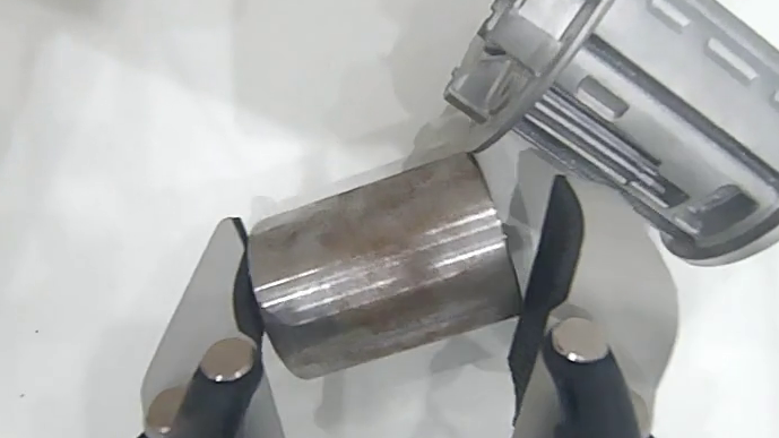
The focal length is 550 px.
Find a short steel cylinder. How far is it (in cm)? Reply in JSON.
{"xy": [383, 277], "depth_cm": 10.4}
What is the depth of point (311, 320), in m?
0.10
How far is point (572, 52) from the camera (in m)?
0.09
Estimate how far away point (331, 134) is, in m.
0.14
